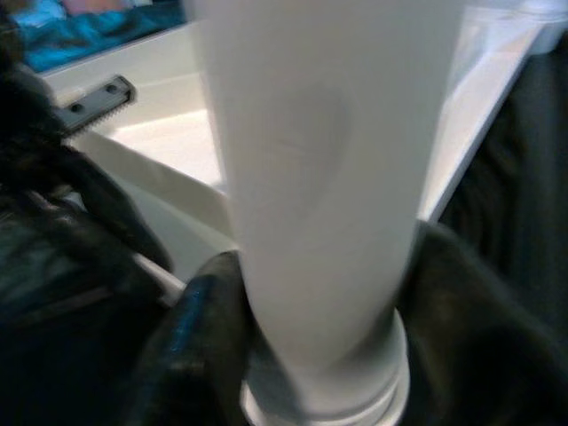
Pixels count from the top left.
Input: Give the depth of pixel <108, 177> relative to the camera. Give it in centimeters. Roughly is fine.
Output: Estimated at 16 cm.
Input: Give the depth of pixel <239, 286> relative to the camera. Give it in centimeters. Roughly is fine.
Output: Estimated at 7 cm.
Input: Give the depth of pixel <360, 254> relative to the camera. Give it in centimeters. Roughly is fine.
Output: Estimated at 6 cm.
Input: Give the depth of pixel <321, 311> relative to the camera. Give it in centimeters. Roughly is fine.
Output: Estimated at 7 cm.
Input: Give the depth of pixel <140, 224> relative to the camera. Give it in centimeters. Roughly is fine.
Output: Estimated at 16 cm.
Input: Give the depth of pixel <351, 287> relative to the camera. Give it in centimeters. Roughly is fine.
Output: Estimated at 7 cm.
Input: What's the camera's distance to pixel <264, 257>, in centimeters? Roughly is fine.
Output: Somewhere near 7 cm.
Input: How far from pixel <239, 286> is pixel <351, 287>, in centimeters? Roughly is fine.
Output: Approximately 2 cm.
